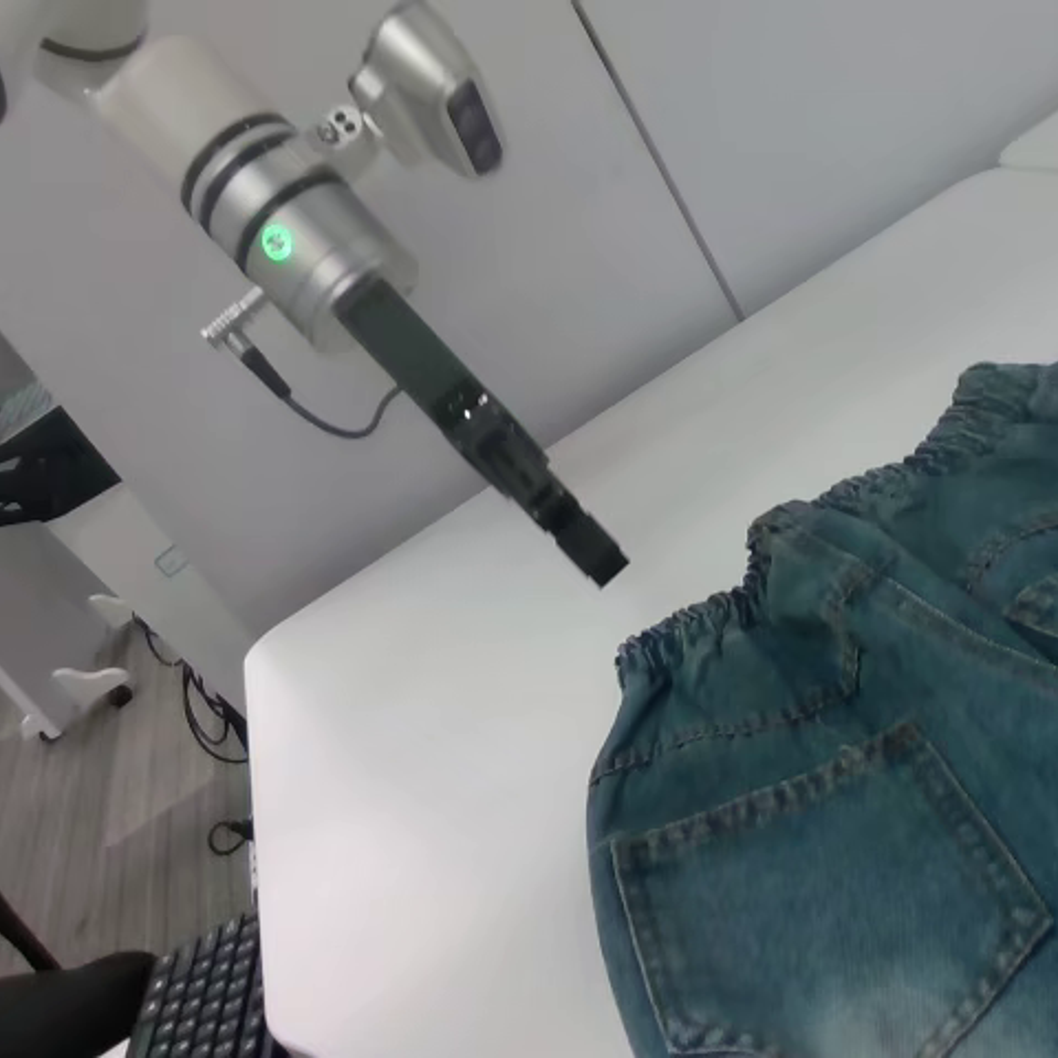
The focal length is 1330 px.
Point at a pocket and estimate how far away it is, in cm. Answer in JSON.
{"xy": [845, 909], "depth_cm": 40.6}
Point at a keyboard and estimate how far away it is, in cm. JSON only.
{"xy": [203, 1008], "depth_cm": 56.1}
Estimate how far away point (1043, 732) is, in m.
0.408
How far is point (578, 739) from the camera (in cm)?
57.5
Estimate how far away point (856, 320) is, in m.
0.814
